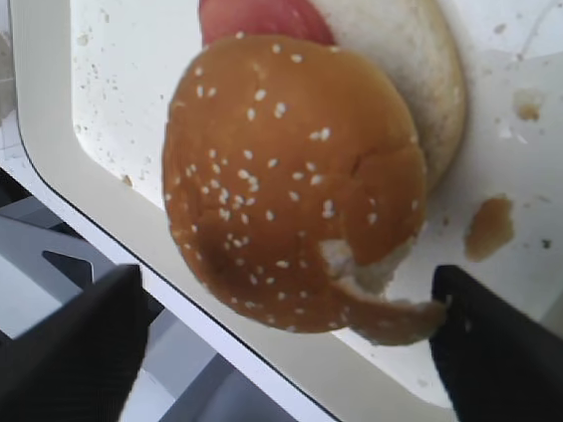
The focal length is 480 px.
Q1. teleop check: sideways distance from claw to the bright red tomato slice seen at (x=252, y=9)? Measure in millimetres. Positive means right.
A1. -10

Q2. Tool tip moves 30 millimetres along its heading. Still short of the bright red tomato slice seen at (x=252, y=9) afterwards?
A2. yep

Q3. In this wrist-cam shot, should you move up or down to point straight at the bright red tomato slice seen at (x=252, y=9)?
A3. up

